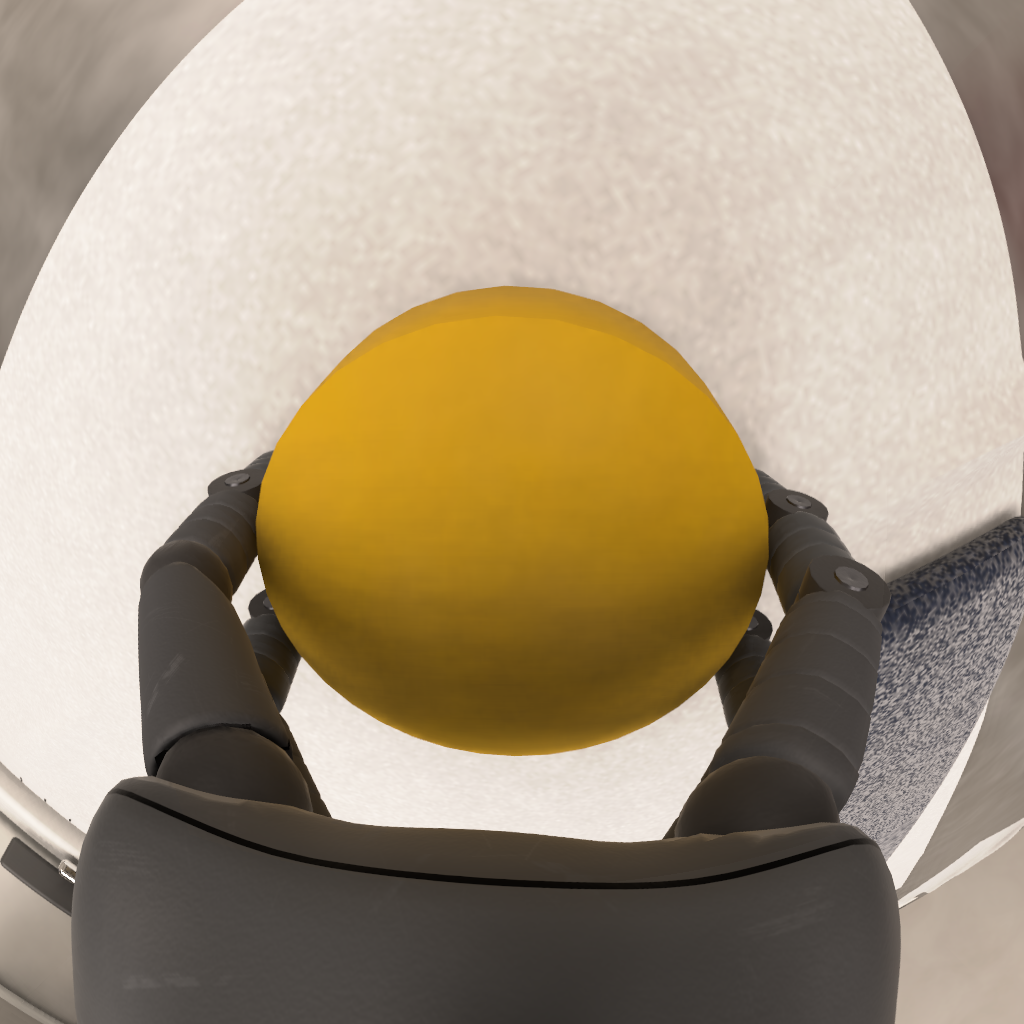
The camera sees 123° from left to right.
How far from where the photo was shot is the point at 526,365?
7.0 cm

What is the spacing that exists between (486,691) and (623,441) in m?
0.05

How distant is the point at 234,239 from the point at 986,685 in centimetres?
35.9

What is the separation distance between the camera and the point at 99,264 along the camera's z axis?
0.10 metres

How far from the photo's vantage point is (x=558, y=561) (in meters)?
0.07

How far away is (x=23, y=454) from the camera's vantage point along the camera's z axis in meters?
0.13

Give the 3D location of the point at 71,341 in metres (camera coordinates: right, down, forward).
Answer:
(-0.159, -0.061, 0.112)

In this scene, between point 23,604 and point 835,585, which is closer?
point 835,585

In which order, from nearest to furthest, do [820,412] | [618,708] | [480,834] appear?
1. [480,834]
2. [618,708]
3. [820,412]

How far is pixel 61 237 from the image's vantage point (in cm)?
9.3

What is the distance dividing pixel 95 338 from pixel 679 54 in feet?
0.65

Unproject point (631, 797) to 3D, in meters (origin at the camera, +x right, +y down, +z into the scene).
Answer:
(0.062, 0.148, 0.211)

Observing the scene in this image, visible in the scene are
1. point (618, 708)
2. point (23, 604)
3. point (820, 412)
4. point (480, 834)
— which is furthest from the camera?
point (23, 604)

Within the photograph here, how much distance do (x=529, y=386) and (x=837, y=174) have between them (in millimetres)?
115

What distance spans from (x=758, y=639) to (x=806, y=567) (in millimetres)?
40

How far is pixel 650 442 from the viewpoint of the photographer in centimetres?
7.2

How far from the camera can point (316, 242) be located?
103 millimetres

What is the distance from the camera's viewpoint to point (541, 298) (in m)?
0.09

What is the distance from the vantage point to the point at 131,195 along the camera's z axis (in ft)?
0.30

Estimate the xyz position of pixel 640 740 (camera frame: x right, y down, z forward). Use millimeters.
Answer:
(56, 99, 186)

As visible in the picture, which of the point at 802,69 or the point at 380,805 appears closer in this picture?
the point at 802,69

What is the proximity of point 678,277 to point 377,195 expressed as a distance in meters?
0.08
